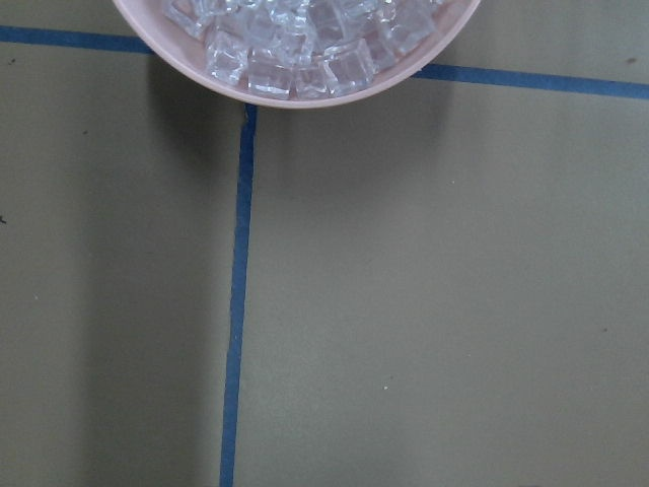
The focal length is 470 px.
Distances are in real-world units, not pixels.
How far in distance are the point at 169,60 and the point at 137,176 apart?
118 millimetres

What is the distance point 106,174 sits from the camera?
1.058 ft

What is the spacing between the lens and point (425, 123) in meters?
0.33

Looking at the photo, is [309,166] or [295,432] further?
[295,432]

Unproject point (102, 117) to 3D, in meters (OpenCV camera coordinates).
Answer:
(-0.151, -0.085, 0.318)

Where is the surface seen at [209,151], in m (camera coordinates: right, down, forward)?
(-0.080, -0.062, 0.323)

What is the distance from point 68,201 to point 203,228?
94 millimetres

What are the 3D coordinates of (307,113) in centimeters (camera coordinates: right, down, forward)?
(-1.2, -8.9, 32.2)

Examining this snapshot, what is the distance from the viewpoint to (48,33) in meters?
0.31

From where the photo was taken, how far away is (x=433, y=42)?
24.0cm

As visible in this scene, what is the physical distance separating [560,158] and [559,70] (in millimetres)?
61

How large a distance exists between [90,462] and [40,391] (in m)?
0.06

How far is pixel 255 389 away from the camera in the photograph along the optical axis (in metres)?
0.34

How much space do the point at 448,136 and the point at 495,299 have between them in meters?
0.12

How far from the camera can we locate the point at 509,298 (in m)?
0.34

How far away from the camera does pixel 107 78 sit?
31.5cm

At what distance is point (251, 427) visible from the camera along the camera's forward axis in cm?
34.7

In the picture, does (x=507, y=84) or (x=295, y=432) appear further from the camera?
(x=295, y=432)

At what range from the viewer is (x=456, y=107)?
0.33 metres

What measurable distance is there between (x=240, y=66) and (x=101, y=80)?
0.384 ft

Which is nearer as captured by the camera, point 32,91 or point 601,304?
point 32,91
